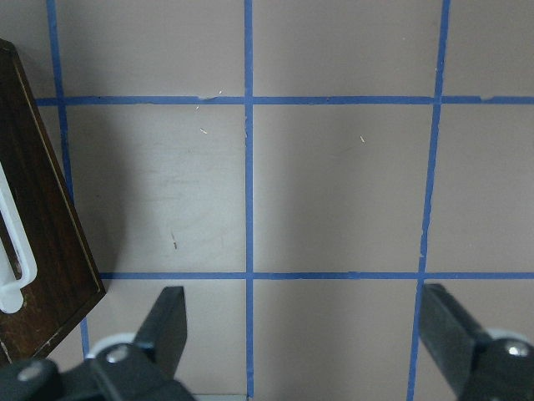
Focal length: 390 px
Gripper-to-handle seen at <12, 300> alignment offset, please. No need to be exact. left 26cm, down 10cm
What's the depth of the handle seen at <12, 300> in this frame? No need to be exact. 36cm
